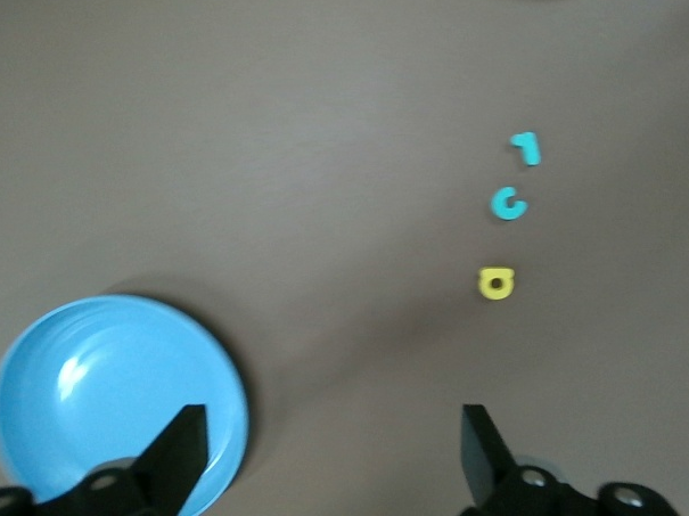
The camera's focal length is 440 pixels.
How much farther forward along the approach axis is the blue plate seen at (105, 368) than the fingertips (inches)? Answer in JSON. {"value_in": 7.4}
How far should you strafe to line up with the blue plate seen at (105, 368) (inches)? Answer in JSON. Use signs: + is left. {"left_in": 7.9}
